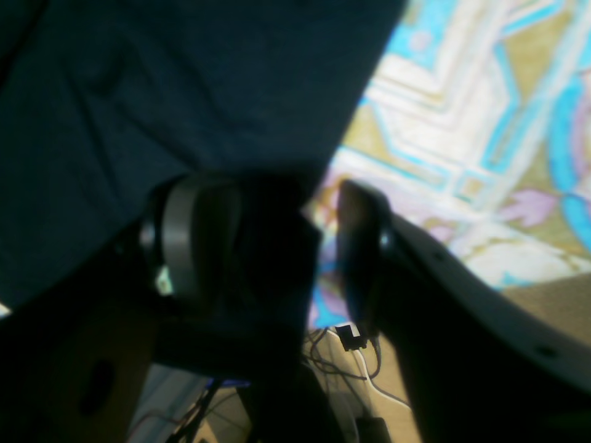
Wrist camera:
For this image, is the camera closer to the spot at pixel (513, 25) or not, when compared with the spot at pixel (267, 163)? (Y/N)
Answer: Y
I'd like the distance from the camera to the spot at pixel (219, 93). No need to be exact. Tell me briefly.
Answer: 5 inches from the camera.
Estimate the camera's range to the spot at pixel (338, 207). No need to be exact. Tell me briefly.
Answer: It's 5 inches away.
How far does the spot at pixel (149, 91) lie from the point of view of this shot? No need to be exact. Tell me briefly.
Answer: It's about 5 inches away.
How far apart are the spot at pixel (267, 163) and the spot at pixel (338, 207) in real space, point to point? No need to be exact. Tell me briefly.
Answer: Approximately 1 inch.
